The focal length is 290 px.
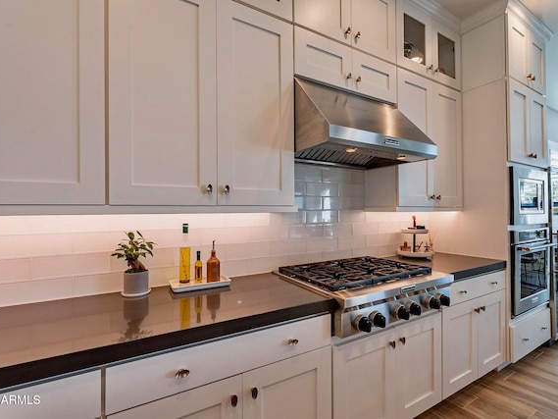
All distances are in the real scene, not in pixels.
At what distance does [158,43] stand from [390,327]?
175 centimetres

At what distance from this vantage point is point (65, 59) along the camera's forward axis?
43.4 inches

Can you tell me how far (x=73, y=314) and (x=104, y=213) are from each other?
16.1 inches

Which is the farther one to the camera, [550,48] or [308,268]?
[550,48]

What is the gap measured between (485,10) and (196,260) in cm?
287

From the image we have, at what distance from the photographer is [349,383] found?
4.59 ft

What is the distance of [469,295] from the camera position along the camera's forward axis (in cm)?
197

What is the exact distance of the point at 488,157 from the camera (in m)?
2.33

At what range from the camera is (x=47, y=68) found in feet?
3.53

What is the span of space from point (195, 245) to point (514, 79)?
2.72 m

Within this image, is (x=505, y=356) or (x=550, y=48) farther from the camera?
(x=550, y=48)

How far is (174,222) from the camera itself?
5.32 feet

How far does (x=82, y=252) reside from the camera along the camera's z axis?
141 centimetres

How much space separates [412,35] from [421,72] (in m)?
0.29

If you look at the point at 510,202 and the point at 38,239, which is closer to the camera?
the point at 38,239

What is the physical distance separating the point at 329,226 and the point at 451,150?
4.06ft

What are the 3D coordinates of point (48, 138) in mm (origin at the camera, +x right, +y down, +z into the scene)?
(-830, -254, 1074)

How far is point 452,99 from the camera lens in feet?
7.97

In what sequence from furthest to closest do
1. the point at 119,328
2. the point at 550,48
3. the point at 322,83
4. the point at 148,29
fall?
the point at 550,48 > the point at 322,83 > the point at 148,29 > the point at 119,328

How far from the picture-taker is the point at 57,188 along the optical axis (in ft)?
3.55

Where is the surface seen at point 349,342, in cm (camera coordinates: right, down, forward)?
(34, 63, 140)

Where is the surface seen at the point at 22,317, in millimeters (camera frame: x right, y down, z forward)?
(-974, 410, 1133)

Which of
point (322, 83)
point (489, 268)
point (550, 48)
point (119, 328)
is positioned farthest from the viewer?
point (550, 48)
